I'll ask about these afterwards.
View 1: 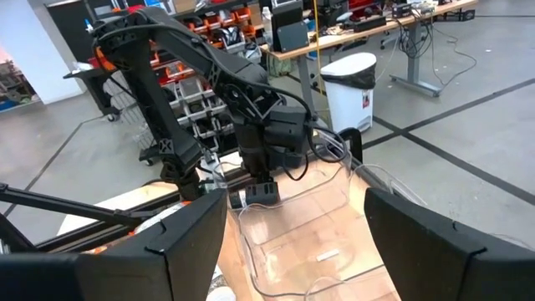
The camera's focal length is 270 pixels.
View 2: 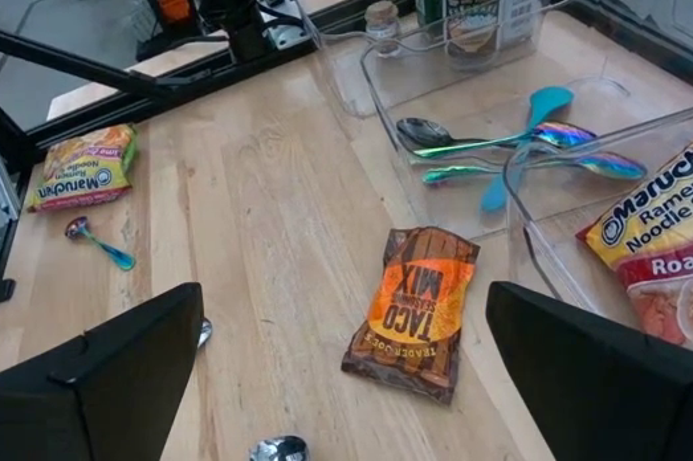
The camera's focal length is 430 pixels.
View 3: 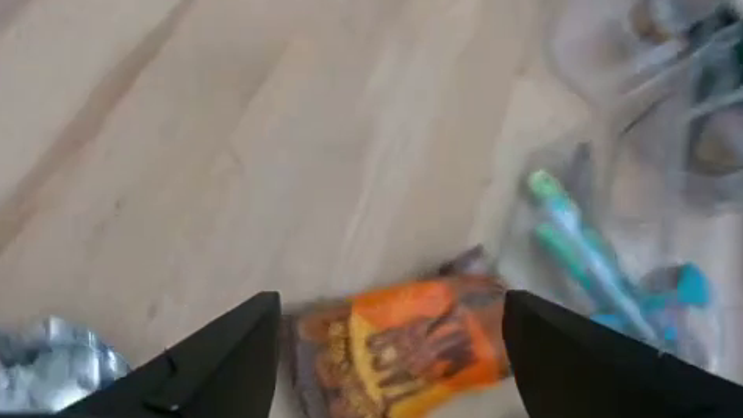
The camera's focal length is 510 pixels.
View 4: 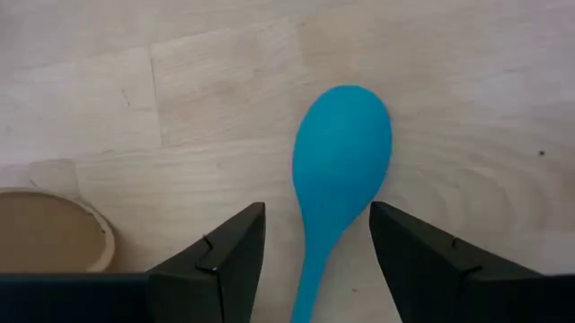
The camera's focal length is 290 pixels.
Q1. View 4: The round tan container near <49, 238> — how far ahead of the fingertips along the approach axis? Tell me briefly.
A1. The round tan container near <49, 238>: 5 millimeters.

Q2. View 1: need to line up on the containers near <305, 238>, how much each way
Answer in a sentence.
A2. That's 56 millimeters right and 268 millimeters down.

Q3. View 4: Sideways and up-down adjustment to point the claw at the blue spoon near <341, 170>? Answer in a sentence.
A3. Move 9 millimeters right and 16 millimeters up to align with the blue spoon near <341, 170>.

